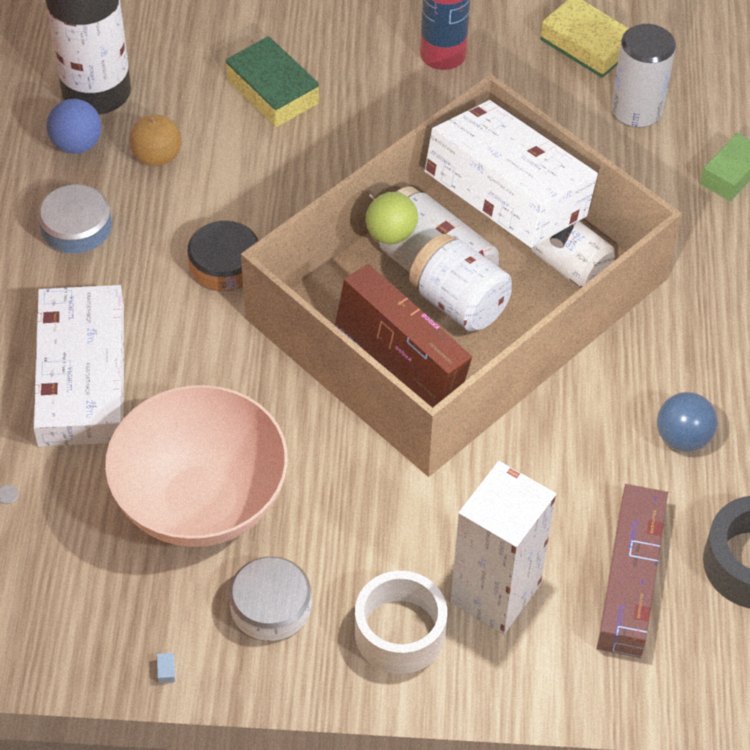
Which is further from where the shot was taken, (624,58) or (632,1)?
(632,1)

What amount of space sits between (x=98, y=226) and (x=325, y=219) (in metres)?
0.274

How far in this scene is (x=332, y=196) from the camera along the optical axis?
7.189ft

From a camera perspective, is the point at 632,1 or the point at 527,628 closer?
the point at 527,628

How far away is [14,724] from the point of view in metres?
1.365

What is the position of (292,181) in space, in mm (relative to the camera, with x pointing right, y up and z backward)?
(-101, 236, -2356)

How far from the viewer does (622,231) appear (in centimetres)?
227.5

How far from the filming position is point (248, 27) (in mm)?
2508

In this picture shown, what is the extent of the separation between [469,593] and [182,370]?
443 millimetres

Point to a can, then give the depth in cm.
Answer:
[643,75], 233.5 cm

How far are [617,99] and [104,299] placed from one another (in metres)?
0.690

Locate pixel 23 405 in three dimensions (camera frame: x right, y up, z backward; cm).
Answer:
(-39.4, -3.4, -216.0)

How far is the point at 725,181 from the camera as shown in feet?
7.634

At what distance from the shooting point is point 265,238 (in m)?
2.149

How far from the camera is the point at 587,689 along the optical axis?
196.7 cm

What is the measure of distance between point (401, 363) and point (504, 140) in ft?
0.970

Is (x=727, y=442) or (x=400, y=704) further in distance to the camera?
(x=727, y=442)

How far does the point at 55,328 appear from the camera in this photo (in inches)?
85.60
